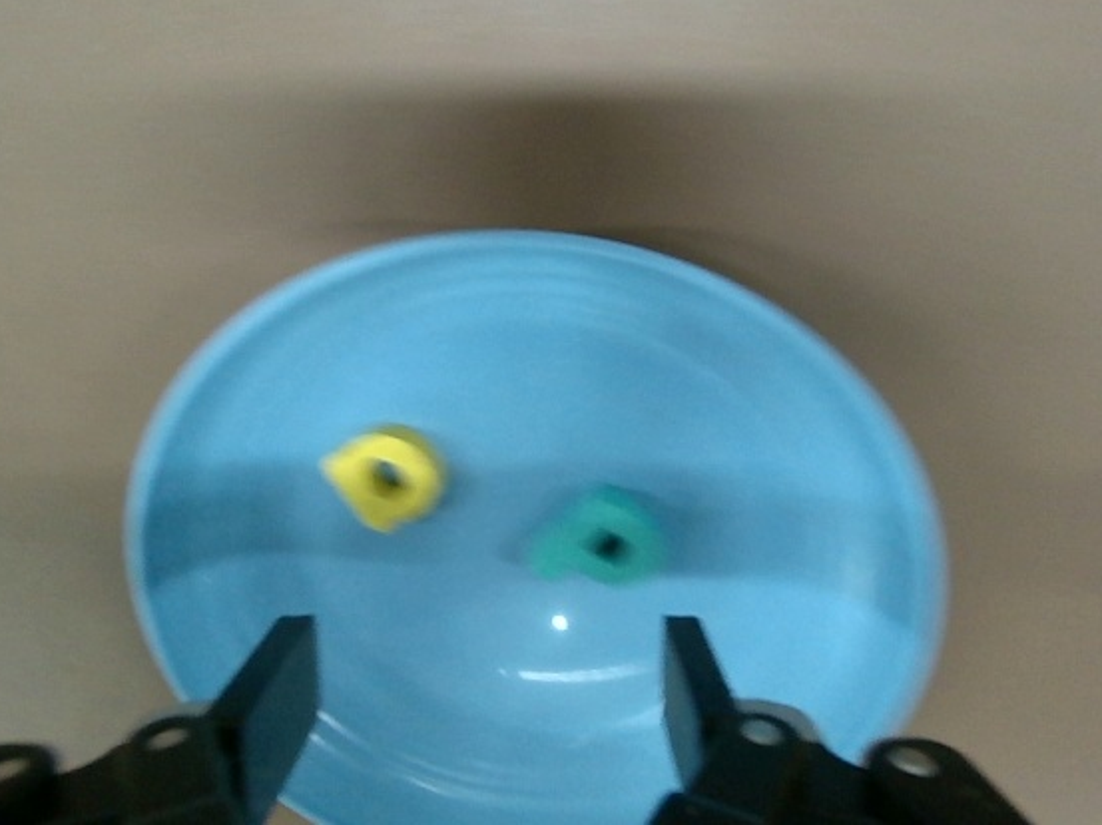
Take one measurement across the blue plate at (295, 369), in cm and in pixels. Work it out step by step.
Actual size ≈ 19.2 cm
Opposite edges: (124, 528), (939, 528)
Apparent size = 939 - 124 = 815 px
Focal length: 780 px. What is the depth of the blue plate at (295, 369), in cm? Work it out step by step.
Distance = focal length × actual size / apparent size = 780 × 19.2 / 815 = 18.4 cm
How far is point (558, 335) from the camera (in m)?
0.179
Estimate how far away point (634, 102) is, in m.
0.168
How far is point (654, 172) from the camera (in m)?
0.174
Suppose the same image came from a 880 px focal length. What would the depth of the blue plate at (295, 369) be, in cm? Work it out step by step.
Distance = focal length × actual size / apparent size = 880 × 19.2 / 815 = 20.7 cm
